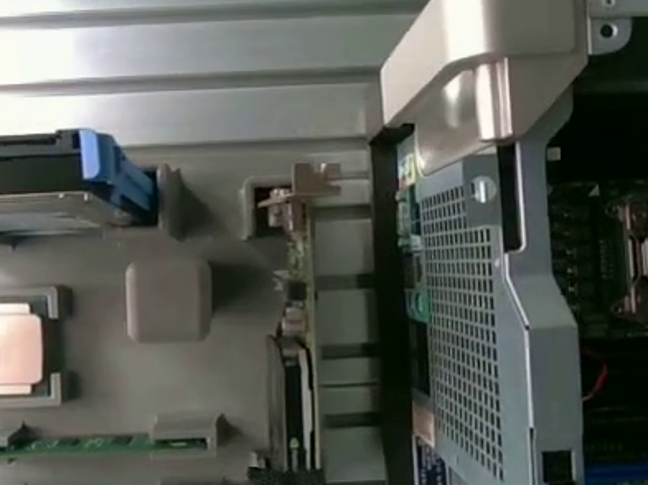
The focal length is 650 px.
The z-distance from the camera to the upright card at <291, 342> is 0.31 m.
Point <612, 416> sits 0.37 m from the camera.
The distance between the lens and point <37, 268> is 0.35 m.
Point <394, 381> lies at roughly 0.37 m from the camera.
